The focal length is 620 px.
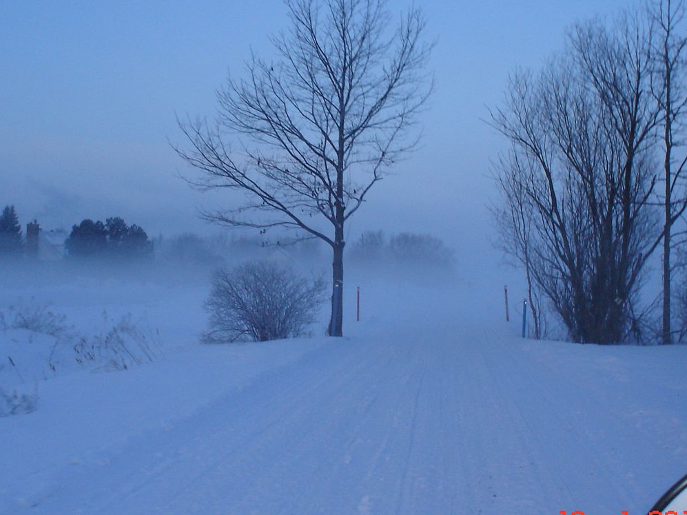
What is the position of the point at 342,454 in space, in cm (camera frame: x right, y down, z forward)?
(-1, 194, 622)

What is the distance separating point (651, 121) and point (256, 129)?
11148mm

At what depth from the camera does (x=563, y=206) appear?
61.3 ft

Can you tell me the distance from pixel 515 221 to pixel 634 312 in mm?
6135

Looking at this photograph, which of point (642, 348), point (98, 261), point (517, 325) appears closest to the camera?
point (642, 348)

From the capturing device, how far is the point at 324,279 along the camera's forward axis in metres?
24.2

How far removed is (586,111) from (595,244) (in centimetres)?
383

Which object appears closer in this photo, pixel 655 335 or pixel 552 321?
pixel 655 335

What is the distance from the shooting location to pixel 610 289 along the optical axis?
18.0 metres

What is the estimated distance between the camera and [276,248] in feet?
63.2

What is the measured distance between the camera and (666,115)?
56.3 feet

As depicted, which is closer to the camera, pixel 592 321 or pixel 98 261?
pixel 592 321

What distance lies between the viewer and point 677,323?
731 inches

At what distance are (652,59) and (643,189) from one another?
365 centimetres

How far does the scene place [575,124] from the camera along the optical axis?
17.9 meters

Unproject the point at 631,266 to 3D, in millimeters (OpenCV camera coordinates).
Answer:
(8258, 213, 18214)

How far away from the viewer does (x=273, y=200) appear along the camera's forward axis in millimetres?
18526

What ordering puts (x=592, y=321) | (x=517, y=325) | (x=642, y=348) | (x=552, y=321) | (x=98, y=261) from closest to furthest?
(x=642, y=348), (x=592, y=321), (x=552, y=321), (x=517, y=325), (x=98, y=261)

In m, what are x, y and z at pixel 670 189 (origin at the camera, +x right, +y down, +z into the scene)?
(9.11, -1.93, 17.62)

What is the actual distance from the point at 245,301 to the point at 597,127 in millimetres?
11820

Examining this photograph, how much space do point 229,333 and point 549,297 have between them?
34.4 ft

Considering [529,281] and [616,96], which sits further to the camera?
[529,281]

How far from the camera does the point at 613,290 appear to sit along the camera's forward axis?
18007mm
